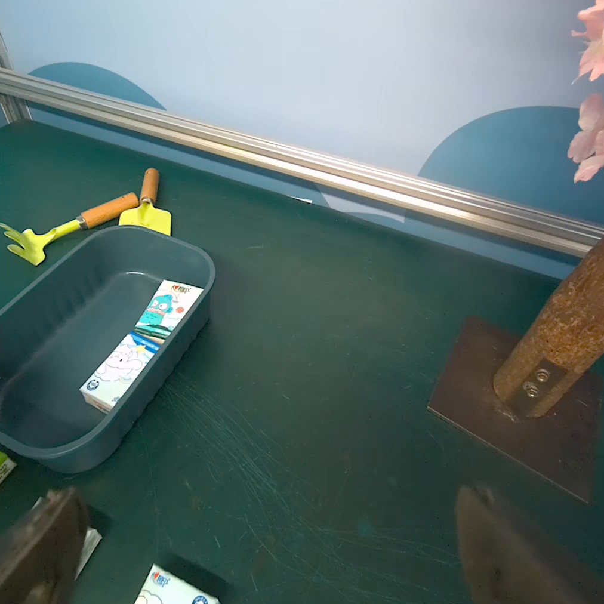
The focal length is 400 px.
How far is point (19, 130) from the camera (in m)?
0.788
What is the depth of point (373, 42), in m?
0.494
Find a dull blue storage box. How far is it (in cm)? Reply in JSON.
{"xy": [73, 313], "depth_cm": 45.3}
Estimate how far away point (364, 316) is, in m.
0.490
